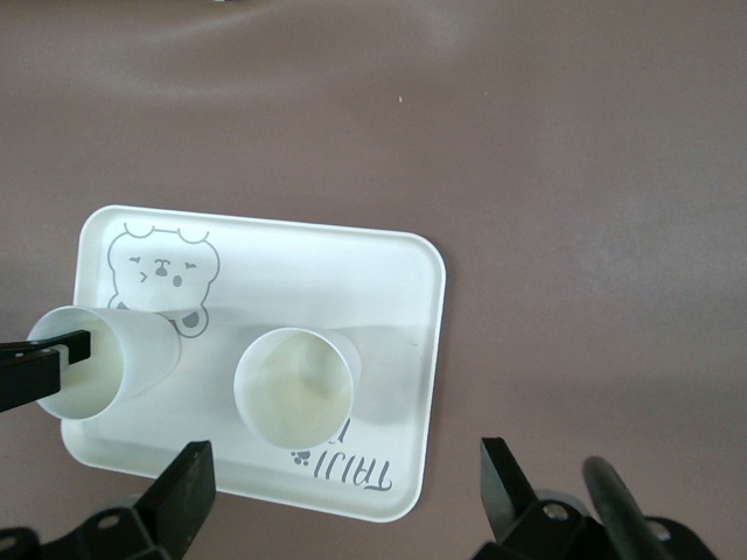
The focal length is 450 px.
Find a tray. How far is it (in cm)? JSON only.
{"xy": [231, 279], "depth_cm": 37.3}
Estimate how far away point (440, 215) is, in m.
0.35
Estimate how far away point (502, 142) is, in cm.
34.2
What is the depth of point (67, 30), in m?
0.40
